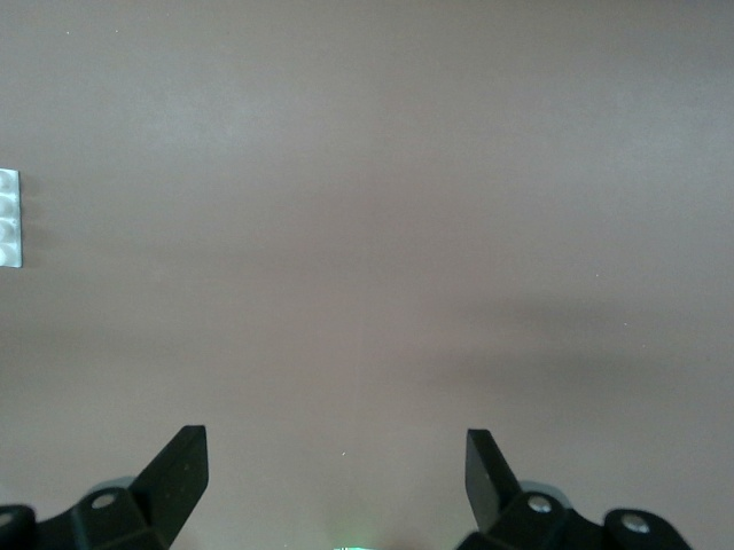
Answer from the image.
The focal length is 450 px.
Prompt: Not the pixel distance, the real one: how far is the point at (524, 147) from the point at (609, 130)? Report lengths in centimetres. No need to be exact.
Response: About 10 cm.

Prompt: Not the pixel distance, the real one: how far is the point at (260, 421) from the point at (264, 152)? Report lengths in centimetres. No need to be exact.
Response: About 36 cm.

Prompt: Not the pixel distance, the real one: how far is the point at (653, 130) from the point at (266, 20)? Report lengths in centimetres. No need to be exact.
Response: About 49 cm.

Prompt: What distance separates the point at (264, 152) from the camera? Report lengths in centimetres. No need to be exact.
Response: Around 55 cm.

